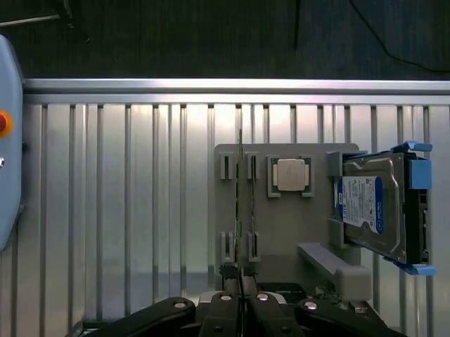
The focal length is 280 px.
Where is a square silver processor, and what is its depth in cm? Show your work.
Position in the image: (291, 170)
Edges: (289, 159), (291, 191)
Size in the image = √((291 - 289)² + (191 - 159)²) = 32 px
Real size ≈ 4.3 cm
Depth = focal length × real size / size in the image = 280 × 4.3 / 32 = 37.6 cm
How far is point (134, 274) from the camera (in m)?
0.390
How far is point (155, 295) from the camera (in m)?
0.390
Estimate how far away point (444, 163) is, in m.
0.408
